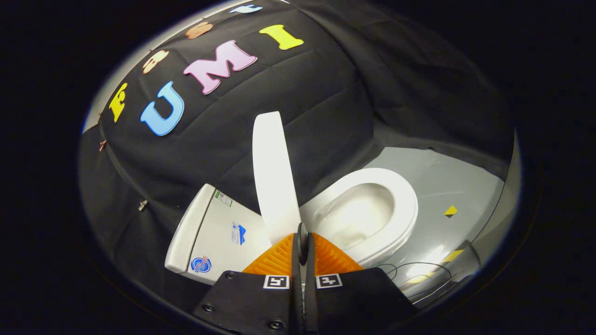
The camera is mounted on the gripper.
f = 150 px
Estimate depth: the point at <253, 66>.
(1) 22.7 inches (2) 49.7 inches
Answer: (1)
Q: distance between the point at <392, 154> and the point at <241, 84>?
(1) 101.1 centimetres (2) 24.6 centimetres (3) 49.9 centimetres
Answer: (1)
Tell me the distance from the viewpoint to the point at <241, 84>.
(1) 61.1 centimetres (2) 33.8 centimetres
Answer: (1)
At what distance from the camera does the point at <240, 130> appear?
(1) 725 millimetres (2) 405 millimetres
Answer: (1)
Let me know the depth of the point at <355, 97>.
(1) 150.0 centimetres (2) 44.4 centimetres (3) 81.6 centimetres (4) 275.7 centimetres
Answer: (3)
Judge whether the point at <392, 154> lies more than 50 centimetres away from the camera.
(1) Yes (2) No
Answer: (1)
